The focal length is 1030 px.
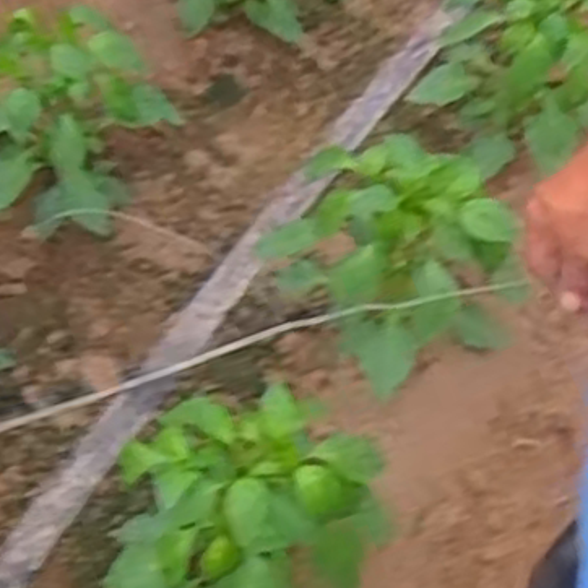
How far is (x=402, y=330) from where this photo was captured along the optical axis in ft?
4.620

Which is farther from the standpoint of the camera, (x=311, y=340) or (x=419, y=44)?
(x=419, y=44)

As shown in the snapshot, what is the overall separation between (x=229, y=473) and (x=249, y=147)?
2.629ft

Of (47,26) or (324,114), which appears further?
(324,114)

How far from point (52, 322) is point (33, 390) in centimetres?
11.1

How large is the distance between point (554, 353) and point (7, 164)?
850 millimetres

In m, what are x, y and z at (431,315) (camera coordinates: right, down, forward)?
(0.190, 0.030, 1.426)

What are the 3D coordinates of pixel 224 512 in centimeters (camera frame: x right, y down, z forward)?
(-7.2, 22.6, 106.2)

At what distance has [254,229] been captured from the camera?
163.5cm

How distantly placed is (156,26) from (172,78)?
0.099 metres

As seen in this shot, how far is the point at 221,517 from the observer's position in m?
1.060

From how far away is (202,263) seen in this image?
5.281ft

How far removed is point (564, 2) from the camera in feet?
4.917

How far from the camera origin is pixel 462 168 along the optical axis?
4.220 feet

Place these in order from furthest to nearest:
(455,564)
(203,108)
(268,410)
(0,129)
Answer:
(203,108)
(0,129)
(455,564)
(268,410)

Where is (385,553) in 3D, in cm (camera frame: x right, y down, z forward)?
(12.1, 34.2, 135.5)

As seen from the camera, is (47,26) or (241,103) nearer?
(47,26)

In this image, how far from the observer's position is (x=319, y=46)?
1.880 metres

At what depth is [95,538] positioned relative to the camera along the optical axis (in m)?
1.375

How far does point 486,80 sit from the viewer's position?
5.953 ft

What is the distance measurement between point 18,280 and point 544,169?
0.817 metres

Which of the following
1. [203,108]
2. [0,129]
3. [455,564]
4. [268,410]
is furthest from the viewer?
[203,108]

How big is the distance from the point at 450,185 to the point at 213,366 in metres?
0.455
